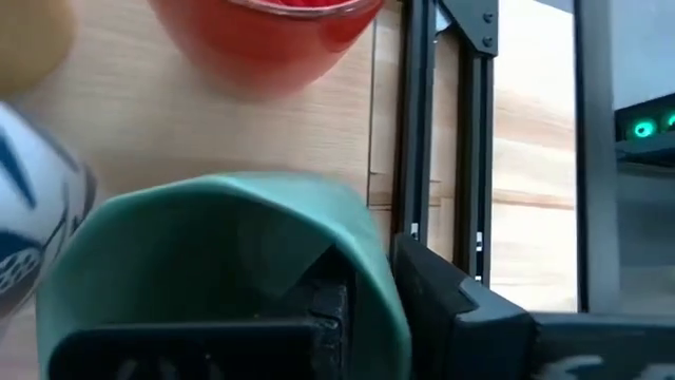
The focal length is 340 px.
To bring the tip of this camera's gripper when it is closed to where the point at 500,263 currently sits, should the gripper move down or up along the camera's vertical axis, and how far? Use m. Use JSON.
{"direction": "down", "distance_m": 0.040}

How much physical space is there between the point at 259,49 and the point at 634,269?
1572mm

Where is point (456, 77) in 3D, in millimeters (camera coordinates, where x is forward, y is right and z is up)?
(279, 92, 93)

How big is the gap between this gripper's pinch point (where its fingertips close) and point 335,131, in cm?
10.6

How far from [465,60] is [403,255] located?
0.238 meters

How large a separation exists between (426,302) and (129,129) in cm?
16.4

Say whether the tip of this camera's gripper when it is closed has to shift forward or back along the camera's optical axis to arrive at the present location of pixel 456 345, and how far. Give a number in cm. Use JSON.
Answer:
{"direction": "back", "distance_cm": 5.0}

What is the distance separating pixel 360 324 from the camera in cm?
8.1

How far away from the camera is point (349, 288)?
2.87 inches

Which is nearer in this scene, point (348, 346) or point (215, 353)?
point (215, 353)

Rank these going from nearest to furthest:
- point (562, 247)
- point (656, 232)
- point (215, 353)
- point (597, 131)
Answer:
point (215, 353), point (562, 247), point (597, 131), point (656, 232)

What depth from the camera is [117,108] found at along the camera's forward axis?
0.543 feet

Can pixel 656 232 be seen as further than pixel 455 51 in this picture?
Yes

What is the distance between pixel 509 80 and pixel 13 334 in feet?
1.262

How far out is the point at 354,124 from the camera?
0.667 ft

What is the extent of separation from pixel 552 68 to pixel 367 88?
0.714 ft

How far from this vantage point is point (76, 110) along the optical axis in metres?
0.160

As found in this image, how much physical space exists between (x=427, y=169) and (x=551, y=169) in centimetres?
13.9

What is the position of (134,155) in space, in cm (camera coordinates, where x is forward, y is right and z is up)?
(16.6, -10.2, 1.7)

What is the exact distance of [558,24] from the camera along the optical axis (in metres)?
0.325

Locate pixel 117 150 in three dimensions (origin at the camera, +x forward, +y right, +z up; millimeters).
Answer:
(164, -109, 20)

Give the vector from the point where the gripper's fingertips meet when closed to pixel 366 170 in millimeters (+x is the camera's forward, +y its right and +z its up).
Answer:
(95, 3, 31)

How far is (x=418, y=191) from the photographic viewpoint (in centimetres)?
24.4

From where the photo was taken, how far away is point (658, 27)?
5.629ft

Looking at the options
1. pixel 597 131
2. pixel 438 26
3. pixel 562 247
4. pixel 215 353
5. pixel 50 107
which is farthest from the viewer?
pixel 597 131

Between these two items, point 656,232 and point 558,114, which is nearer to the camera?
point 558,114

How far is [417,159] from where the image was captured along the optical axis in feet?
0.807
